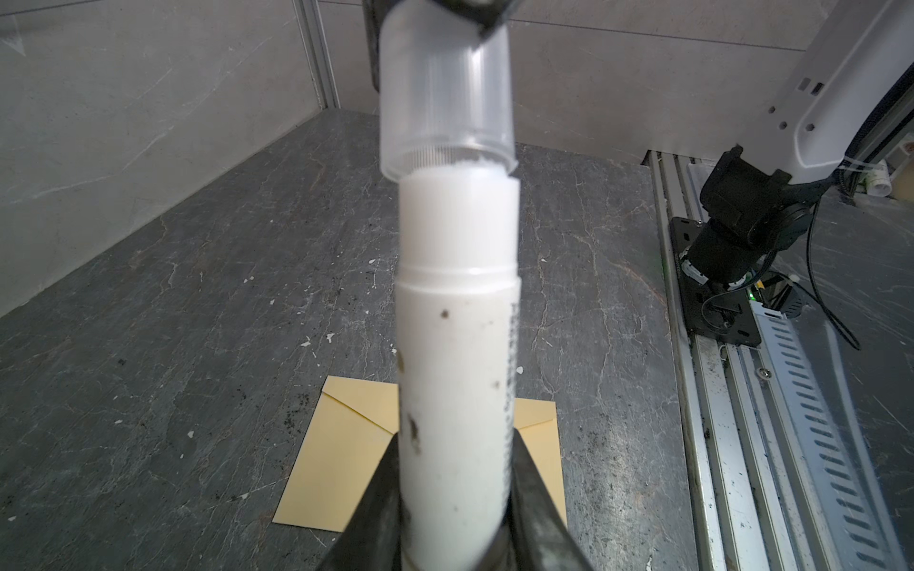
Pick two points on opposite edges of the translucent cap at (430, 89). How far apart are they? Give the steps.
True size ≈ 2.4 cm
Edges: (378, 93), (511, 84)
Apparent size = √((511 - 378)² + (93 - 84)²) = 133 px
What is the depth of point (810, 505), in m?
0.251
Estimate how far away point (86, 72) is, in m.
0.394
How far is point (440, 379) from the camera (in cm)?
5.7
